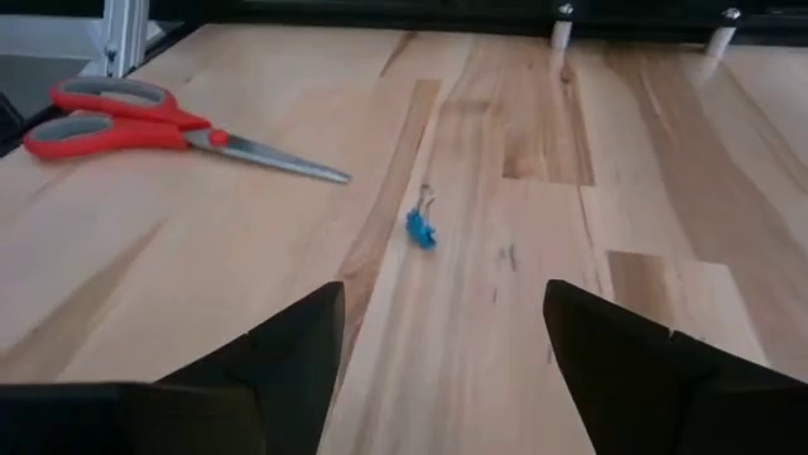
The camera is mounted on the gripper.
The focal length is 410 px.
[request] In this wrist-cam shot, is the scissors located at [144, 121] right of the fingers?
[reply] no
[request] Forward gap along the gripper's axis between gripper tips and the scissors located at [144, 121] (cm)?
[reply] 13.5 cm or so.
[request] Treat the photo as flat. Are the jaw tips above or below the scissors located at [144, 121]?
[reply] In the photo, the jaw tips are below the scissors located at [144, 121].
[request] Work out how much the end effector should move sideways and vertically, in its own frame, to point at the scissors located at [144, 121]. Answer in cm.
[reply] The gripper should go 15.9 cm to the left and 3.2 cm up.
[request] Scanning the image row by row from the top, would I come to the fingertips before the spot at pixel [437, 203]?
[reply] No.
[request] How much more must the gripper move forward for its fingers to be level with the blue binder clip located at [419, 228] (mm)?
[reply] Estimated 62 mm.
